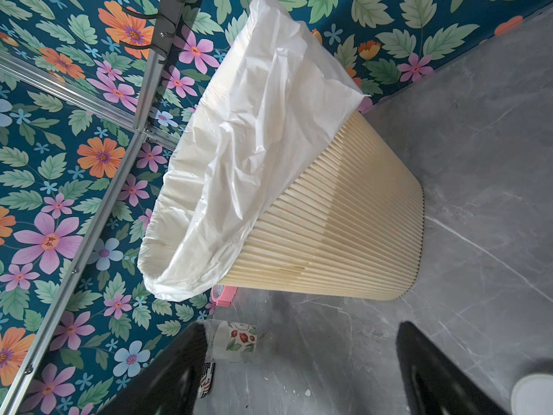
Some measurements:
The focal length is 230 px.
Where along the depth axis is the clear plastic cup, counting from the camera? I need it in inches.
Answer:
Around 16.9 in.
